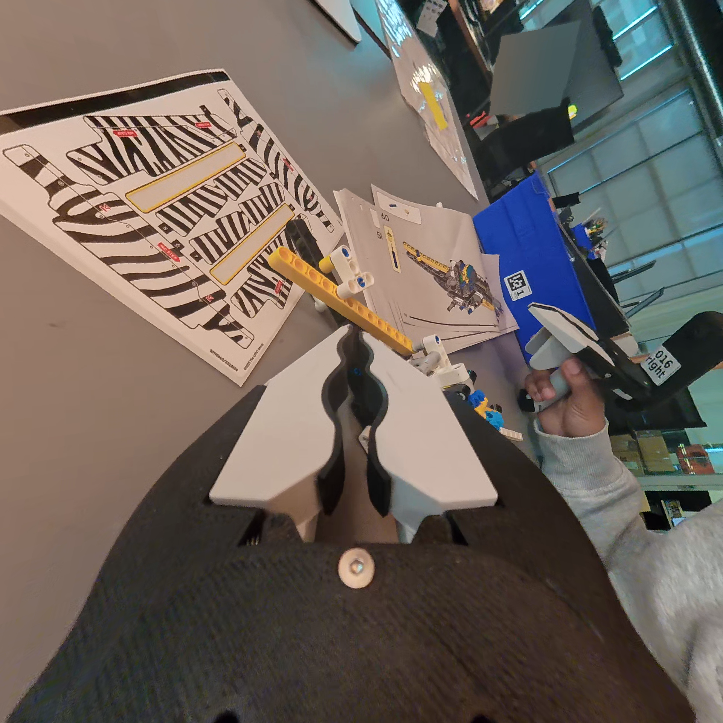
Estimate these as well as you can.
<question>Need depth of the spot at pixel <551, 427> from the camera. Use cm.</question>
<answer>37.5 centimeters</answer>
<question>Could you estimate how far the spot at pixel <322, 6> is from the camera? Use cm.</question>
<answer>27.8 centimeters</answer>
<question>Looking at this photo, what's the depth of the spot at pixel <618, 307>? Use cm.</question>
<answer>45.9 centimeters</answer>
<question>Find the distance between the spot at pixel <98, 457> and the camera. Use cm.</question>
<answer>8.6 centimeters</answer>
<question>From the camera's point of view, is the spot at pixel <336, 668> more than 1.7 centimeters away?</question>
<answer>yes</answer>
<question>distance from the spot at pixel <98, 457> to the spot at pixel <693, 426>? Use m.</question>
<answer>2.642 meters</answer>
